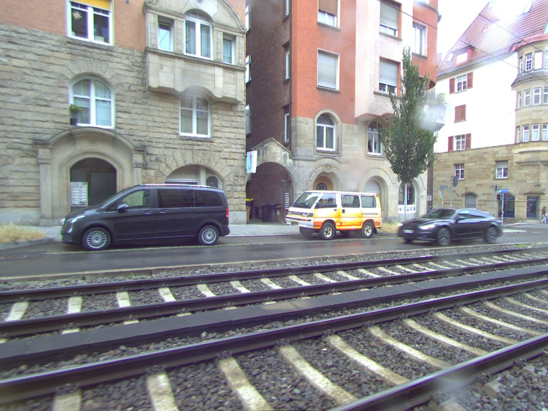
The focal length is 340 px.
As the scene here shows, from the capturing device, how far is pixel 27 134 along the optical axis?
12814 millimetres

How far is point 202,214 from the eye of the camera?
11.0 m

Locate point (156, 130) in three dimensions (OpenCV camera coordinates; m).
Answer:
(-5.08, -3.11, 14.84)

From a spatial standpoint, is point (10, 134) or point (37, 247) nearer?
point (37, 247)

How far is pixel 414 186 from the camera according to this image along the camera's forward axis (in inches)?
911

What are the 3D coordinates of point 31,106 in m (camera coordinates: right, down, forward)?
(-8.85, -3.48, 12.83)

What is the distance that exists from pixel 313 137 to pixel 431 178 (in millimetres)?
28222

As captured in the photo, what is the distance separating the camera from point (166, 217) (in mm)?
10539

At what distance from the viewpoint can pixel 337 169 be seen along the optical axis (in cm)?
1954

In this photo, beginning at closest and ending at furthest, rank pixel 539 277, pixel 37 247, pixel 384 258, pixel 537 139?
pixel 539 277 → pixel 384 258 → pixel 37 247 → pixel 537 139

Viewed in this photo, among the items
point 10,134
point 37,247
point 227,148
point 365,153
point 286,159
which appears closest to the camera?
point 37,247

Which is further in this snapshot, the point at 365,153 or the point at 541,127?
the point at 541,127

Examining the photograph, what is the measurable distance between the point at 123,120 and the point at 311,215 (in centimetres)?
859

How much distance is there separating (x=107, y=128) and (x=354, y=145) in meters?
13.2

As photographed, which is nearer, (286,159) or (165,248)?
(165,248)

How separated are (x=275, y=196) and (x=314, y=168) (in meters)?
2.98

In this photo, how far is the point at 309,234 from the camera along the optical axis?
14644 mm

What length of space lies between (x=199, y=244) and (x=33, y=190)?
6.97 metres

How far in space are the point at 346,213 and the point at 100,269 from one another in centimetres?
910

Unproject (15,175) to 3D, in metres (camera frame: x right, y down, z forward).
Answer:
(-9.30, -1.04, 12.67)

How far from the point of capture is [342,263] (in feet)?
26.5

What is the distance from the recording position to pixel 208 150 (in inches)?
627

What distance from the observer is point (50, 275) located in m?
13.0
